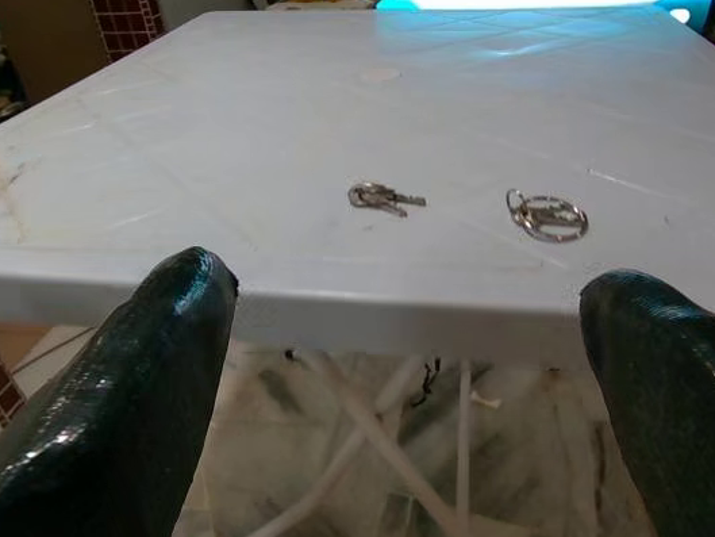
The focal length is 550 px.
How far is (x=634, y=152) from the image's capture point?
1.334 ft

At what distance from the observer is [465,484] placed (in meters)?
0.94

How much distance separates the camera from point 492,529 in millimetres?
877

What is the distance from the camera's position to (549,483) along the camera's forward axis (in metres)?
0.93

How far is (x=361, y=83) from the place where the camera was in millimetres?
584

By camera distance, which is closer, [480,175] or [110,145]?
[480,175]

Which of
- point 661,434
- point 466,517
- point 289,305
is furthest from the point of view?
point 466,517

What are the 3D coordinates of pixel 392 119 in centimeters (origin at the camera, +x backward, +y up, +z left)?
(-49.0, 13.3, -3.0)

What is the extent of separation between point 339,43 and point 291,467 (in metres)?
0.72

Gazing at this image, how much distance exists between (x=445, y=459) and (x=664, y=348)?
0.97 meters

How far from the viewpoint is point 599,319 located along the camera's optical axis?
9.6 cm

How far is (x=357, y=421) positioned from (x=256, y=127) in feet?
1.13

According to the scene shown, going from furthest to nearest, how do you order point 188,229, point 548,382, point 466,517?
1. point 548,382
2. point 466,517
3. point 188,229

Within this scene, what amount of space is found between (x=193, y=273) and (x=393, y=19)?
88.2 centimetres

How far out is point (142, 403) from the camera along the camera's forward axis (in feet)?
0.21

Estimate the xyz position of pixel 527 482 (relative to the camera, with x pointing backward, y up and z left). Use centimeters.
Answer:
(-93.1, -35.9, -28.5)

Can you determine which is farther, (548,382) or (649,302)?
(548,382)

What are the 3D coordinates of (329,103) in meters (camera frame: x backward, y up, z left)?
(-0.536, 0.161, 0.029)

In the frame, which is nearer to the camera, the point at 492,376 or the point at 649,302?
the point at 649,302

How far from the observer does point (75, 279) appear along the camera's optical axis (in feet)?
1.07

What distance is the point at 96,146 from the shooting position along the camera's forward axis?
491 millimetres

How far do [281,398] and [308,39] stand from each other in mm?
692

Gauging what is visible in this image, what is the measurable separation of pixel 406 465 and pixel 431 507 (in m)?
0.09
